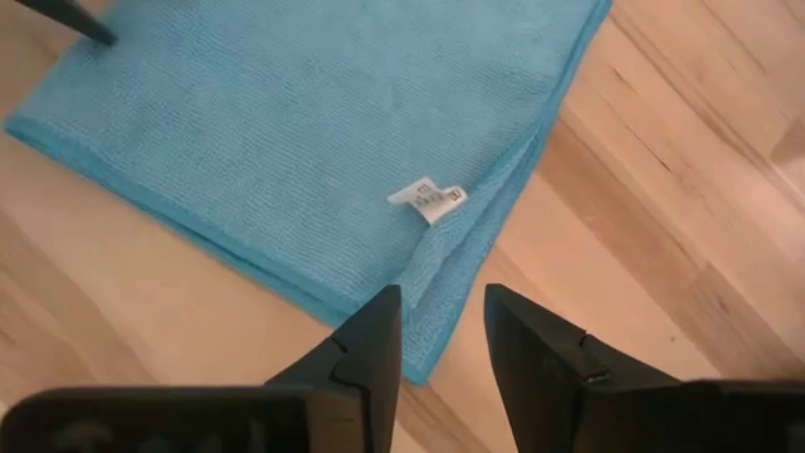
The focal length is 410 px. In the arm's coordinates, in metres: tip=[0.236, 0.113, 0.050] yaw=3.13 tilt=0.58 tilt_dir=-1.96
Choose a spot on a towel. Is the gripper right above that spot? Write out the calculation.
Towel: pixel (264, 112)
Going straight down, the gripper lands at: (393, 297)
Error right in the image ≈ -0.058 m
Error up in the image ≈ 0.081 m
Image right, in the arm's axes = (cos(yaw), sin(yaw)) = (cos(3.13), sin(3.13)) = (-1.000, 0.012)
Image up, in the arm's axes = (-sin(yaw), cos(yaw)) = (-0.012, -1.000)
Move = error right × image right + error up × image up = -0.058 × (-1.000, 0.012) + 0.081 × (-0.012, -1.000) = (0.057, -0.082) m
Target = tip + move = (0.236, 0.113) + (0.057, -0.082) = (0.293, 0.031) m
Length of the move = √(0.057² + (-0.082)²) = 0.100 m
Lined up (within 0.02 m)? 0.100 ≥ 0.02, so no
